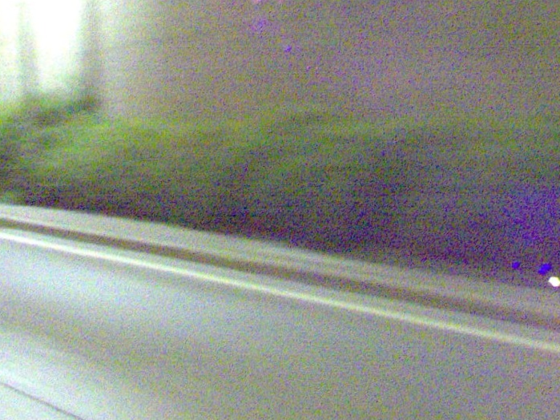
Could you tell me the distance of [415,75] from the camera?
813cm

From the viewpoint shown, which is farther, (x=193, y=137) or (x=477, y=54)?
(x=193, y=137)

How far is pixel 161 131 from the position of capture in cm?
1014

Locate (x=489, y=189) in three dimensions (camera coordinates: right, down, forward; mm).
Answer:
(1641, -153, 6154)

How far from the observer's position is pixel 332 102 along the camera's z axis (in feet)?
26.1

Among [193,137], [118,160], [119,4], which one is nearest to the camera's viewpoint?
[193,137]

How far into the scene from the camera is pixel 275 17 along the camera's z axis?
9.56 m

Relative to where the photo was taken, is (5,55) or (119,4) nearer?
(119,4)

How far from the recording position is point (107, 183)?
36.1ft

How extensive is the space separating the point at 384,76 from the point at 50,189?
537 centimetres

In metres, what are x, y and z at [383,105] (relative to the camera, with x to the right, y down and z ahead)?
(0.95, -0.92, 7.22)

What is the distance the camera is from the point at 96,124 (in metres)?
11.5

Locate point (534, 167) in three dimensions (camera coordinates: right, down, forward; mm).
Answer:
(1896, -301, 5811)

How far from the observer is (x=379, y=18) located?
837 cm

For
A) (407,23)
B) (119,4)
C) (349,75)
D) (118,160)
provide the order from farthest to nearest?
(119,4) → (118,160) → (349,75) → (407,23)

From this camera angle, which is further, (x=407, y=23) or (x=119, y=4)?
(x=119, y=4)

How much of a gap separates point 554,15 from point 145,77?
21.7 ft

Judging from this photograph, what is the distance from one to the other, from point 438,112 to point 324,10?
8.20 feet

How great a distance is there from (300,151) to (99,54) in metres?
5.97

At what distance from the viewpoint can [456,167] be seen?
6.49 meters

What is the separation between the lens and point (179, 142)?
9.51 metres

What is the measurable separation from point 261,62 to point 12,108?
4582mm

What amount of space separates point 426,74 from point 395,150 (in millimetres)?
1381
